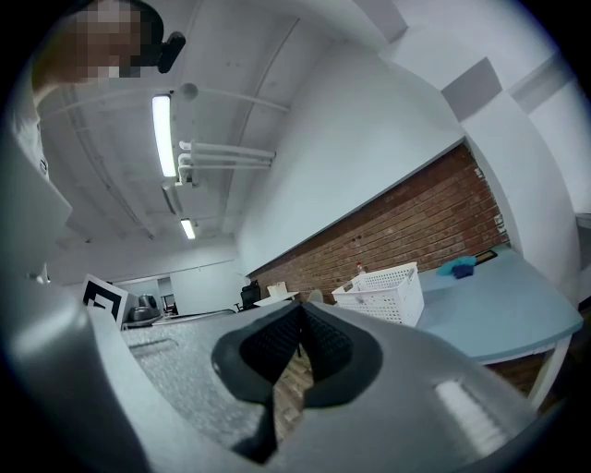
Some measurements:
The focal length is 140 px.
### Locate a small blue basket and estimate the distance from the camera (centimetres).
I don't see any small blue basket in this image.

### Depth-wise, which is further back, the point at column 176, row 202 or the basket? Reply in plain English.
The point at column 176, row 202, I'd say.

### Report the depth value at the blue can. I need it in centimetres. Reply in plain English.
I don't see the blue can anywhere in the frame.

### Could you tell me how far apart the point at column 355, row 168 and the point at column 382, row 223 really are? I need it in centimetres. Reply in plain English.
I get 50 centimetres.

